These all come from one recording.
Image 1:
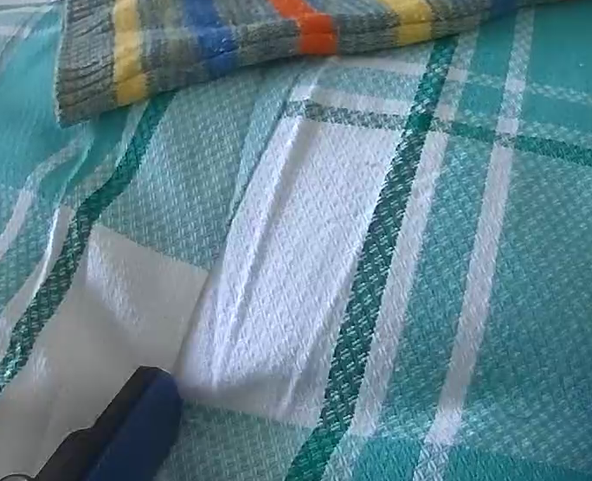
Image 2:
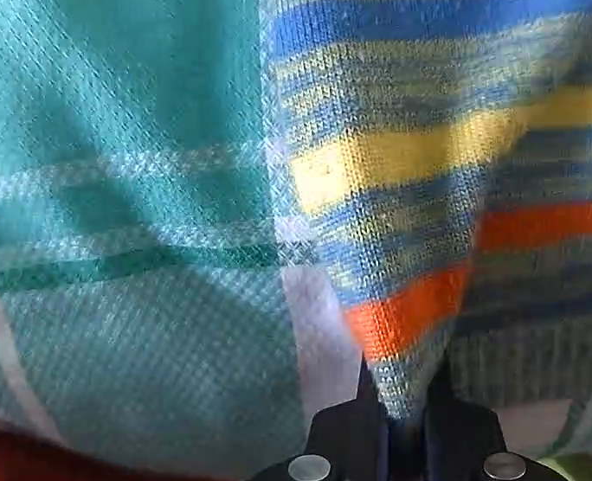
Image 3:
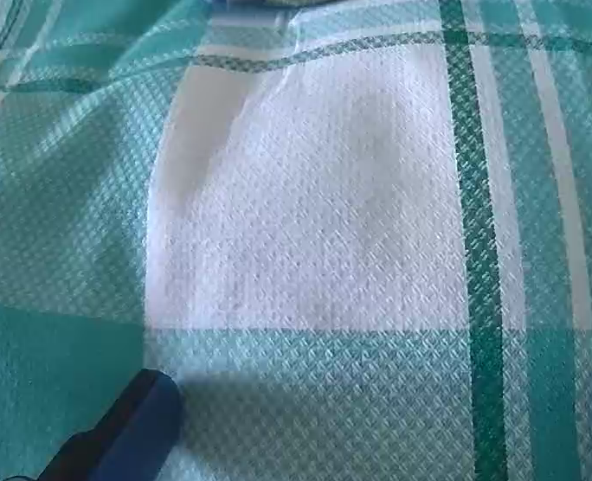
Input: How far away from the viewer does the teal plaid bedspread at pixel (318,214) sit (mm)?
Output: 119
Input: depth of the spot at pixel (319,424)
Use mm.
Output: 102
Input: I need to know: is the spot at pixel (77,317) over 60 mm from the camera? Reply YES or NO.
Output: YES.
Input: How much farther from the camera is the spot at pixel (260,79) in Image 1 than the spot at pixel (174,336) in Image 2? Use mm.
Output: 27
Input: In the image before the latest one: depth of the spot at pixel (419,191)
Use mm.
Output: 100
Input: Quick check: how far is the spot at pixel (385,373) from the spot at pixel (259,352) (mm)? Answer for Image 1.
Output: 24
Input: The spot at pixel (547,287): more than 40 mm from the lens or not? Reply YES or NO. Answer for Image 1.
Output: YES.
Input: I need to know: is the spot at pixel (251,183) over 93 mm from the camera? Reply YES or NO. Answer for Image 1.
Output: YES.
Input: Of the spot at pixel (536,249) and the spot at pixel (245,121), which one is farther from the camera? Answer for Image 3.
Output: spot at pixel (245,121)
